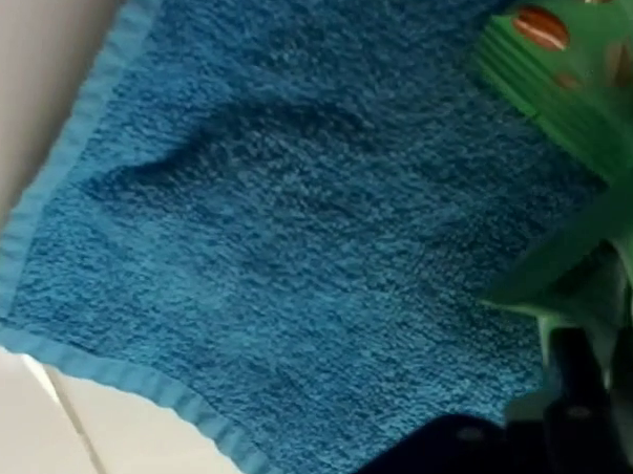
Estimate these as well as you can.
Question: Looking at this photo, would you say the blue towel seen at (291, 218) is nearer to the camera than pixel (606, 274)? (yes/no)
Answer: no

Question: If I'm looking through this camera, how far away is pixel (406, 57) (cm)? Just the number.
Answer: 20.2

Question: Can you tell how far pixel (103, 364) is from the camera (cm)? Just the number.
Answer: 26.0

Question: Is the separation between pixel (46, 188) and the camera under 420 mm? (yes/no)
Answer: yes

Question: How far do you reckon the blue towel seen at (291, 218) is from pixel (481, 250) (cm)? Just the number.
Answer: 5.4

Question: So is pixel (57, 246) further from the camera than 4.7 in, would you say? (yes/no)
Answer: yes

